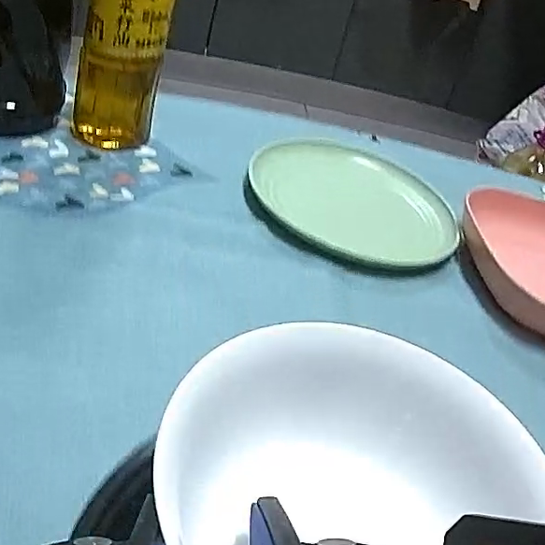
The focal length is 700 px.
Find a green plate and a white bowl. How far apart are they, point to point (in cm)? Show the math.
Green plate: at (351, 201), depth ≈ 45.9 cm
White bowl: at (355, 463), depth ≈ 18.3 cm
Gap in the image plane ≈ 14.2 cm
Depth gap = 45.9 − 18.3 = 27.6 cm
Straight-line distance = √(gap in the image plane² + depth gap²) = √(14.2² + 27.6²) = 31.0 cm
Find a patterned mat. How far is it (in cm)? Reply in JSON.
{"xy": [66, 178], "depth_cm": 42.0}
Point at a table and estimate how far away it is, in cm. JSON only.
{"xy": [20, 322], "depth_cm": 32.3}
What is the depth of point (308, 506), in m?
0.18
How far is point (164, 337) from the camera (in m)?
0.34
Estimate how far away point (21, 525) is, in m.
0.25
